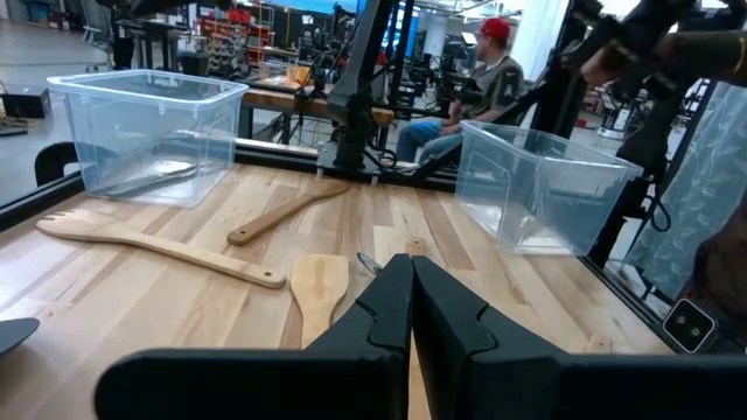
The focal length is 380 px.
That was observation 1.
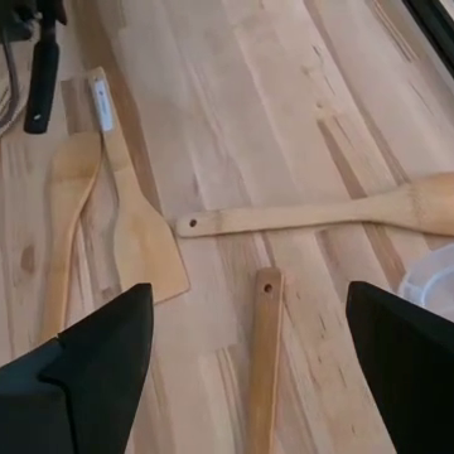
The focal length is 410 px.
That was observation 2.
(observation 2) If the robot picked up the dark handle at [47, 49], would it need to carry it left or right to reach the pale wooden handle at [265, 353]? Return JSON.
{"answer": "right"}
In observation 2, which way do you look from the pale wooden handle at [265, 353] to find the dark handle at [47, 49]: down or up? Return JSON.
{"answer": "up"}
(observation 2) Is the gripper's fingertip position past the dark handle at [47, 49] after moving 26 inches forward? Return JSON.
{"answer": true}
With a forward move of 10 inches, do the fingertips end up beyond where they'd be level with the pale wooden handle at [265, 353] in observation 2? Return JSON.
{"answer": true}
